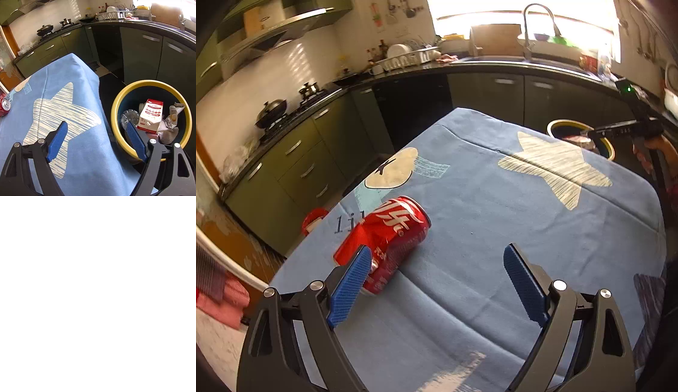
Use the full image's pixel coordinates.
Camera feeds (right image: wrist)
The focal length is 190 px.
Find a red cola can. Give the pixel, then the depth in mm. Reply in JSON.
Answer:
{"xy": [384, 241], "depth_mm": 167}

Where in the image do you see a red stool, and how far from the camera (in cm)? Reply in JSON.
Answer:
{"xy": [312, 218], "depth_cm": 111.2}

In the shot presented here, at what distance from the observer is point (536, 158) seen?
29.6cm

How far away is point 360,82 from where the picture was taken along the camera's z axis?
3.795 ft

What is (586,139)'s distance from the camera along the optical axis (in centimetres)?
38.9

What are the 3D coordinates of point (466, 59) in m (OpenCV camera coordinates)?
(0.197, -0.881, 0.916)

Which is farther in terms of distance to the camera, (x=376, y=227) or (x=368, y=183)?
(x=368, y=183)

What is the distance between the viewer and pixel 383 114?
4.119 feet

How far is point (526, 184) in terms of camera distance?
26.2cm

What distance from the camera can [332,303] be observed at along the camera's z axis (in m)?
0.06

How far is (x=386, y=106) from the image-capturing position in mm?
1178

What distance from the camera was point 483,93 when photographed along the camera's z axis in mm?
818

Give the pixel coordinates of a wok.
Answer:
(271,112)

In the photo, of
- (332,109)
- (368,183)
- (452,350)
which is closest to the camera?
(452,350)

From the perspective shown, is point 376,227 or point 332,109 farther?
point 332,109

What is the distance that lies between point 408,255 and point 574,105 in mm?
924

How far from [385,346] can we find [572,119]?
1.03m

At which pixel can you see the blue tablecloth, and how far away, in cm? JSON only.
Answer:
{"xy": [482, 211], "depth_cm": 24.5}

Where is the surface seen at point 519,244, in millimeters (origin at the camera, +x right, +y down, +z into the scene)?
(101, 54, 202)

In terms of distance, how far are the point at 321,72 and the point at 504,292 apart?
7.074 ft
